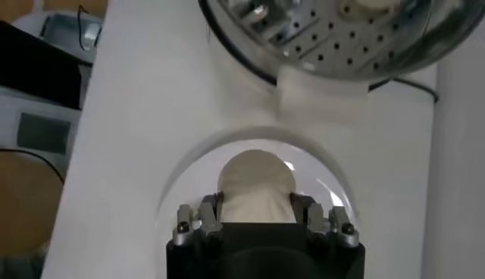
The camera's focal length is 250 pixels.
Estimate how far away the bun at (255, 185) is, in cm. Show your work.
Physical span ≈ 7.2 cm
Opposite edges: (219, 185), (295, 186)
Span in the image = sqrt((295 - 219)^2 + (186 - 185)^2) = 76 px
Distance = focal length * physical span / span in the image = 250 * 7.2 / 76 = 23.7 cm
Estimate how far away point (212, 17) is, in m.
0.255
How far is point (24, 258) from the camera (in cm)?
96.1
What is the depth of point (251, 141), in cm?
38.8
